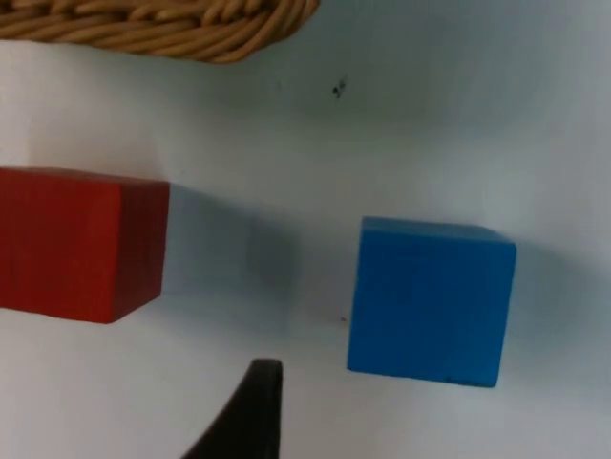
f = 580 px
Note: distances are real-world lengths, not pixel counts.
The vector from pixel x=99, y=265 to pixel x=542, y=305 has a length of 7 inches.
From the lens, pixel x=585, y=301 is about 9 inches away.
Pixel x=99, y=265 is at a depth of 8 inches.
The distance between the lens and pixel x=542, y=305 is 9 inches.
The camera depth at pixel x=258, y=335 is 10 inches.
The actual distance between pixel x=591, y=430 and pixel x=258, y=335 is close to 6 inches.
